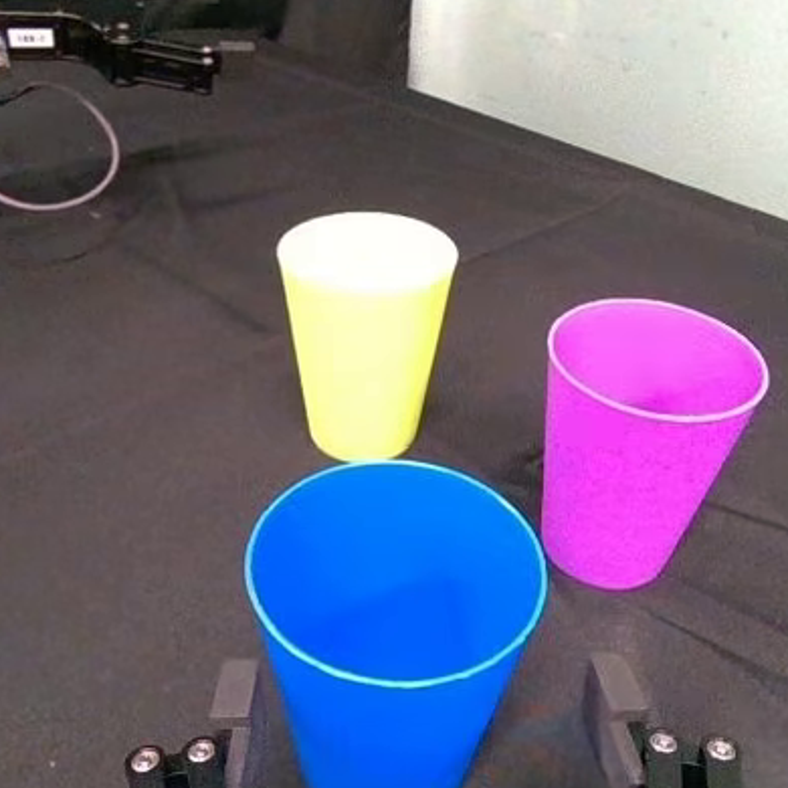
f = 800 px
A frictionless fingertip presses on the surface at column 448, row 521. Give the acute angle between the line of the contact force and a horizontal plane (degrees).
7

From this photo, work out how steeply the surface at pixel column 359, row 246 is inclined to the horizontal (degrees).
62

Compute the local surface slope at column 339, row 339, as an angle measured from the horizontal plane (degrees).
82

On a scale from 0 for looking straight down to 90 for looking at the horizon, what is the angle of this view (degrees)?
54

